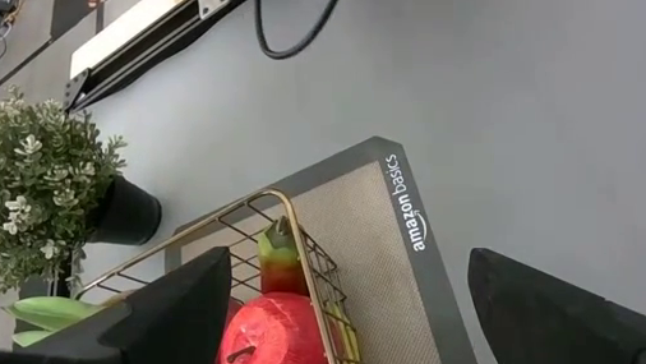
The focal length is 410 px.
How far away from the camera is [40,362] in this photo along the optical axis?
41mm

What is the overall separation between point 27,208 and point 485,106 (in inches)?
15.46

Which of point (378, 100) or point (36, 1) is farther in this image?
point (36, 1)

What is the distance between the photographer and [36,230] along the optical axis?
1.170 ft

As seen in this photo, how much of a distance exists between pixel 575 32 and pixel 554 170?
0.398ft

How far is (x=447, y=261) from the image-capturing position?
1.065 feet

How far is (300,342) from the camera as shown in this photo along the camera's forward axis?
25.0cm

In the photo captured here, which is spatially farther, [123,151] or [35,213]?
[123,151]

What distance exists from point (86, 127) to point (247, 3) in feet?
0.904

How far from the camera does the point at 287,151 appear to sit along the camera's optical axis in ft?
1.439

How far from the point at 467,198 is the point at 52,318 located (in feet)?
1.046

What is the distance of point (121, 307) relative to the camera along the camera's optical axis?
0.070 m

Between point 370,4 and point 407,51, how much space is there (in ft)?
0.277

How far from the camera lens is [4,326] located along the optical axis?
79.74 inches

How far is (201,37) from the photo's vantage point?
58.3cm

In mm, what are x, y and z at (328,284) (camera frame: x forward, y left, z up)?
(360, -5, -89)

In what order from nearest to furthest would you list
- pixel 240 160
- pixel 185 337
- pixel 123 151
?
1. pixel 185 337
2. pixel 240 160
3. pixel 123 151

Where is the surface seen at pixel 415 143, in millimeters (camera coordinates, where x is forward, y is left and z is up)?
(374, -83, 34)

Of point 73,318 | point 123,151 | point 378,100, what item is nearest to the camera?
point 73,318

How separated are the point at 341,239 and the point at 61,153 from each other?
0.267m

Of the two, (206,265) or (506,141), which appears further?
(506,141)

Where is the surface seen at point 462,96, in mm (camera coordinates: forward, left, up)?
(368, -123, 75)

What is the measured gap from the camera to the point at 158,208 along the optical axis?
19.55 inches
